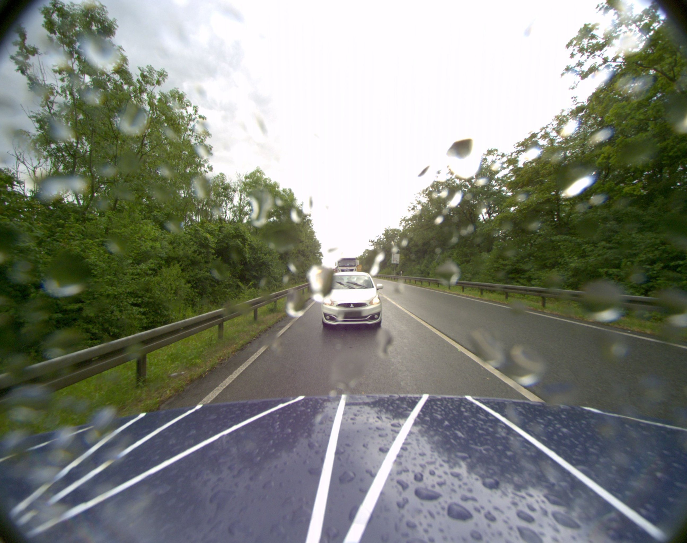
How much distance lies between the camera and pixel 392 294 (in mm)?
15632

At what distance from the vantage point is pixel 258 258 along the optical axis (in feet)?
54.0

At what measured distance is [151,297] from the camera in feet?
22.9

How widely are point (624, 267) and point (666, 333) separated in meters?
2.77

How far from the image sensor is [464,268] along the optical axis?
1900 centimetres

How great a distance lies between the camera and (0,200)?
4387 millimetres

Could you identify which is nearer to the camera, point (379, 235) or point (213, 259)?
point (213, 259)

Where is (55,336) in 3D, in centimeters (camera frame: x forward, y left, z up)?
(486, 582, -126)

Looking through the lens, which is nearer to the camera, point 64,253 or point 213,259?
point 64,253

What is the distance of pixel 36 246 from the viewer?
5.56 metres

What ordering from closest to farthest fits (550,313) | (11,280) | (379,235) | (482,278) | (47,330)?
(47,330) < (11,280) < (550,313) < (482,278) < (379,235)

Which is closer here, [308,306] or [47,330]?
[47,330]

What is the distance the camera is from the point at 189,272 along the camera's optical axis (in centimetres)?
966

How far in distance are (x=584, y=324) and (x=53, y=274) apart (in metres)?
13.0

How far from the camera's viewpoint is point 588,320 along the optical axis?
7.03m

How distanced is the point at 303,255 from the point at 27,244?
1351 inches

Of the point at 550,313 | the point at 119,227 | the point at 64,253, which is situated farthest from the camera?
the point at 550,313

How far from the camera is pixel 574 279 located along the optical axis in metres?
9.86

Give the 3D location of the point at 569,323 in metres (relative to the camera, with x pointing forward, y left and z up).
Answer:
(6.81, -6.35, -1.38)

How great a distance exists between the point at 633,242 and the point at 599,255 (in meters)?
0.92

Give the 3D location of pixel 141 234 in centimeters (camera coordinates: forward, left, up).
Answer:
(791, 667, 129)

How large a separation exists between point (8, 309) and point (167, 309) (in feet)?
12.0

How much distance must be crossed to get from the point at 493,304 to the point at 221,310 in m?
12.6
